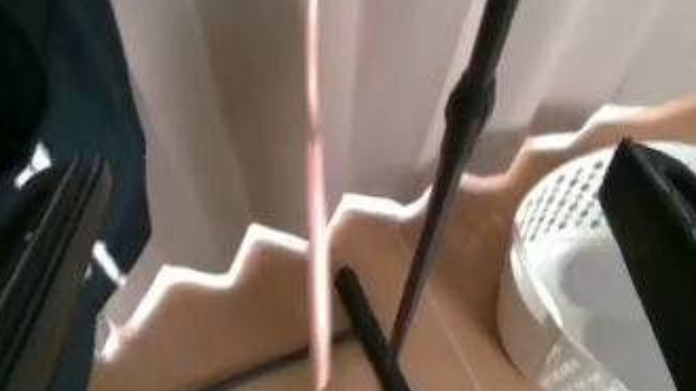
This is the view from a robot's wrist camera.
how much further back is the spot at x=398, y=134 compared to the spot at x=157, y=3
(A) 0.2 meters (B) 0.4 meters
(B)
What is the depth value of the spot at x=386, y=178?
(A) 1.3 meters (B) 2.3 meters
(A)
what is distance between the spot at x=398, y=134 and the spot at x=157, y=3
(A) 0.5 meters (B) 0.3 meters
(A)
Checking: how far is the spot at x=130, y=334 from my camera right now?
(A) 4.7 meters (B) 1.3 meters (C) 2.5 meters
(B)
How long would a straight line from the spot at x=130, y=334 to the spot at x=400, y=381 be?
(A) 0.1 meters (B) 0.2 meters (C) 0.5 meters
(C)
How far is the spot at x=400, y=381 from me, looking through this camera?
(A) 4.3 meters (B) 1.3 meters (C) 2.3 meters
(B)
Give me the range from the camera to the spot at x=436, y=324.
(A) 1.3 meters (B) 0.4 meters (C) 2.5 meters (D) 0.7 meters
(A)
